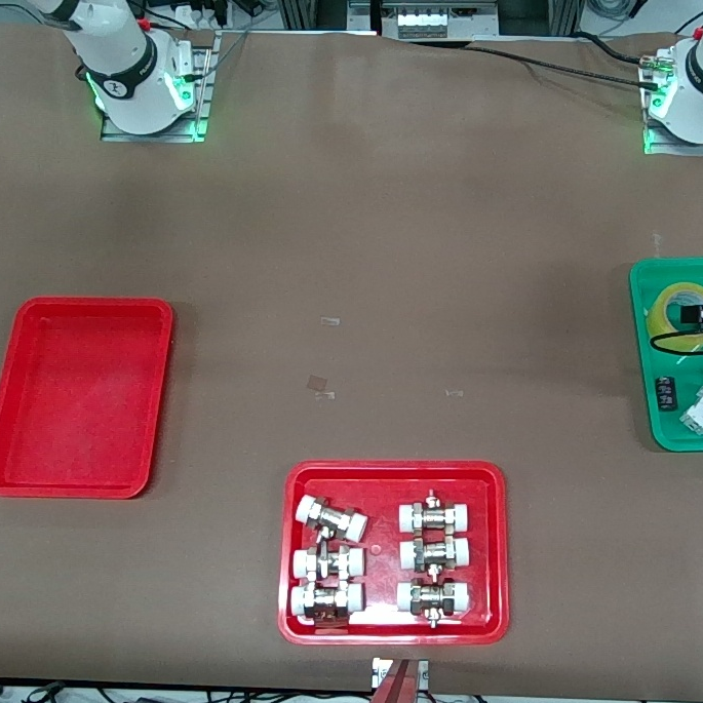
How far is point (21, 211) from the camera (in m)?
1.220
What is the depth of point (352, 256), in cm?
119.0
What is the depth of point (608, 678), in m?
0.966
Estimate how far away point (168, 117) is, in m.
1.280
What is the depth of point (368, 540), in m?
1.025
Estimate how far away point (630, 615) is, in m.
0.996
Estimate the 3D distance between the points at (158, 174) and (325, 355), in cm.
48.4
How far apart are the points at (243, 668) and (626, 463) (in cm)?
65.7
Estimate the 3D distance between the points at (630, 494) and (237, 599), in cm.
62.3
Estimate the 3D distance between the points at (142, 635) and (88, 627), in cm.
8.3
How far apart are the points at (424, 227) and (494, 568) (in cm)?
60.0
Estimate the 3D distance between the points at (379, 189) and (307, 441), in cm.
48.3
